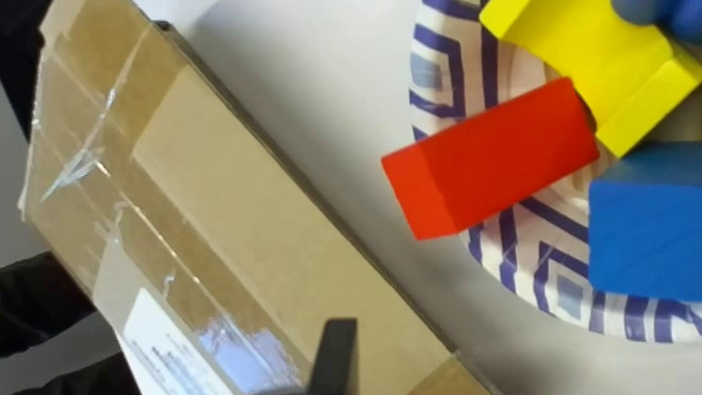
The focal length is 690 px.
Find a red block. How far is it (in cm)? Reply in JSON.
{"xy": [483, 164], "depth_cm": 19.9}
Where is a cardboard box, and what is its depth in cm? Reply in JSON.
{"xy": [195, 234], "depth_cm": 26.3}
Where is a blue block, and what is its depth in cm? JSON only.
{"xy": [666, 192], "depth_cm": 16.4}
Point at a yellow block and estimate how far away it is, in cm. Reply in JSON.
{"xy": [633, 72], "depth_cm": 19.7}
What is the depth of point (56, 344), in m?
1.45
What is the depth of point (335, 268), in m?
0.24
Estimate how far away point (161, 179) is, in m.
0.26
